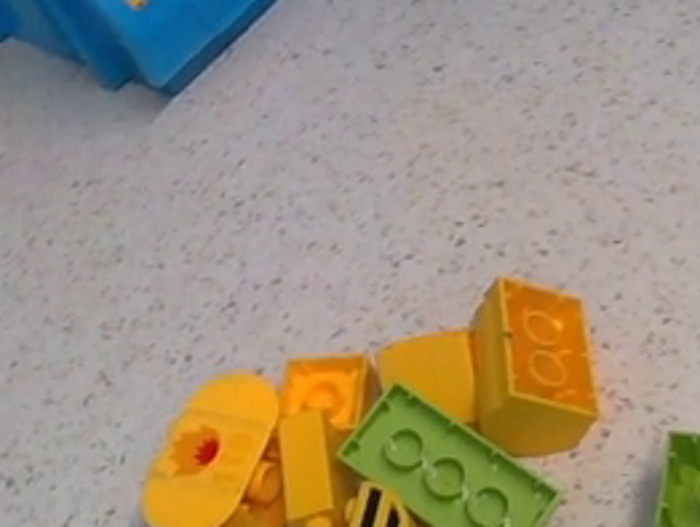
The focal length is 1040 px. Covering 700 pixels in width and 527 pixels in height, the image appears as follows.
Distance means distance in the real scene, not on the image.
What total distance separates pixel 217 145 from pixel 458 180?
0.439 ft

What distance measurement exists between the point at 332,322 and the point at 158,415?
3.05 inches

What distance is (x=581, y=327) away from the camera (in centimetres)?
34.4

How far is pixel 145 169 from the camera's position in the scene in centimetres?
51.4

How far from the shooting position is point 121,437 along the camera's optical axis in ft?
1.335

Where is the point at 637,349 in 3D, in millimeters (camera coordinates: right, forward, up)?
(96, 351, -29)

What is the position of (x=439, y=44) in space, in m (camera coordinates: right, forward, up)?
(0.042, 0.496, 0.104)

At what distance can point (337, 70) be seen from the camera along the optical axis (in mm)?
511

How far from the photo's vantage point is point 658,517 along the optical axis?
287 millimetres

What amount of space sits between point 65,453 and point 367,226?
0.500 ft

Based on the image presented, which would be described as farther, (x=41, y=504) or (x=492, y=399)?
(x=41, y=504)

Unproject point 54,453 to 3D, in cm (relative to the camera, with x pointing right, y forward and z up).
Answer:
(-11.8, 41.3, -7.6)

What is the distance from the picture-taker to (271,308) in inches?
16.65

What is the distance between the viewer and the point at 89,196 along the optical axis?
518 millimetres

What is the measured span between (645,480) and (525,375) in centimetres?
4.8

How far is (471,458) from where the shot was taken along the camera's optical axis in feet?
1.075

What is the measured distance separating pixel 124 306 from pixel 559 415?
0.213 metres

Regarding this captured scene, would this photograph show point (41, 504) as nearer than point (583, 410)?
No

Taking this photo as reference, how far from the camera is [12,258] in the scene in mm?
507

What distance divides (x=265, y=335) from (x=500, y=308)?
116mm
